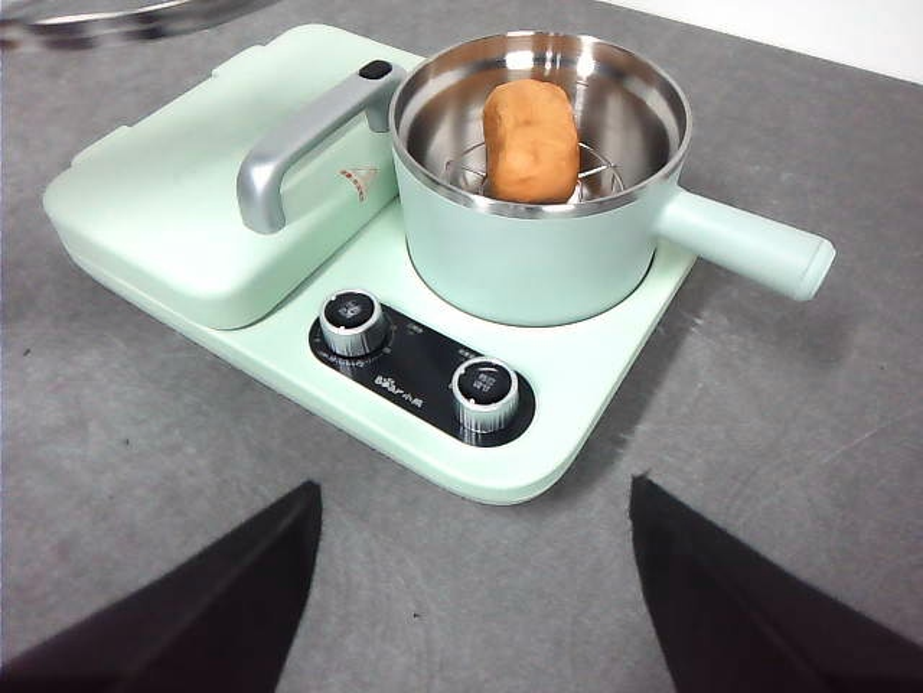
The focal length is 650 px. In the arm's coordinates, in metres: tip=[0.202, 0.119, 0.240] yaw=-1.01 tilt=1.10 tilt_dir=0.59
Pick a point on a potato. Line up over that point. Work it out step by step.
Potato: pixel (532, 140)
Going straight down, the gripper lands: below the picture
Offset right in the picture: about 0.025 m
Offset up in the picture: about 0.242 m
Picture right, in the arm's axes = (cos(yaw), sin(yaw)) = (cos(-1.01), sin(-1.01)) = (0.532, -0.847)
Picture up, in the arm's axes = (-sin(yaw), cos(yaw)) = (0.847, 0.532)
Move = offset right * picture right + offset up * picture up = 0.025 * (0.532, -0.847) + 0.242 * (0.847, 0.532) = (0.218, 0.108) m
Target = tip + move = (0.202, 0.119) + (0.218, 0.108) = (0.420, 0.227) m
Distance to move = sqrt(0.218^2 + 0.108^2) = 0.243 m
Lined up before moving (within 0.02 m)? 0.243 >= 0.02, so no
